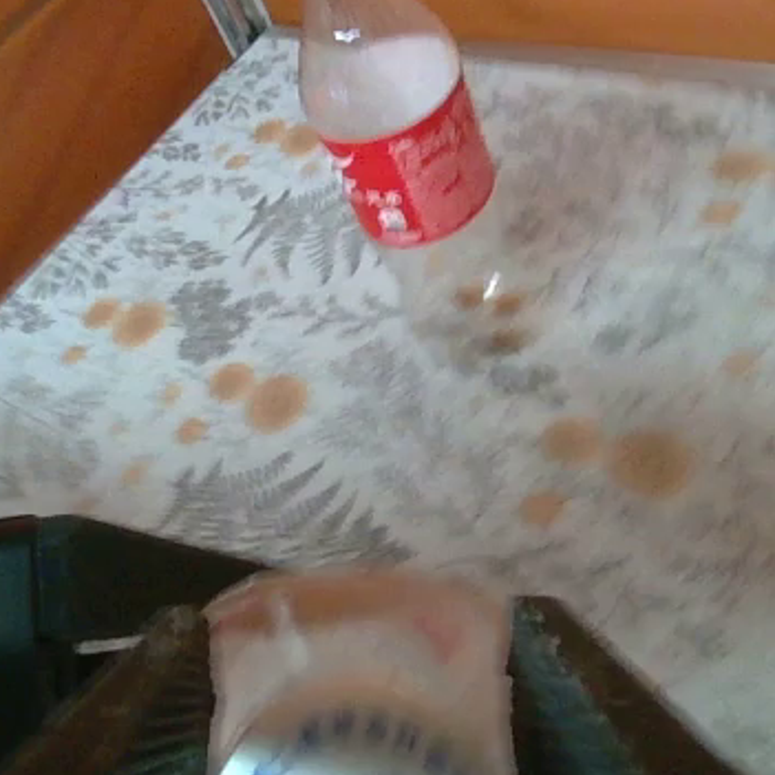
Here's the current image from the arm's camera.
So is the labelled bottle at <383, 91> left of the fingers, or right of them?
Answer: Going by the photo, right.
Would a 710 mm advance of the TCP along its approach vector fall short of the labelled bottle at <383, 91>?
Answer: no
